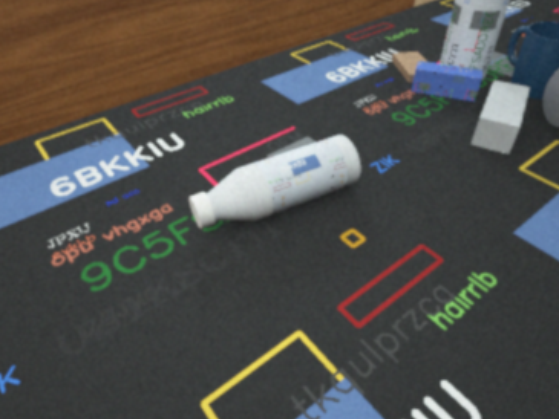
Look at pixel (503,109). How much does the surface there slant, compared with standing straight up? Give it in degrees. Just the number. 90
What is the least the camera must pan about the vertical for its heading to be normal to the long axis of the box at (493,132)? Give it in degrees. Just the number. 61
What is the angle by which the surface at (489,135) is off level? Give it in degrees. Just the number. 90
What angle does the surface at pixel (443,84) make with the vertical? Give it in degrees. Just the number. 0
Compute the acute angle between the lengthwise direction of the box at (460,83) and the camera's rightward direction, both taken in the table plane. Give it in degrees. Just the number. 22
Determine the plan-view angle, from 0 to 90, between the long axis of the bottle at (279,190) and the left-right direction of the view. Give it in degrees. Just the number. 28
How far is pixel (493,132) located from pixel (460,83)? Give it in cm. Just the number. 12
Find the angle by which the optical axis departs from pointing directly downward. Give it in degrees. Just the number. 47
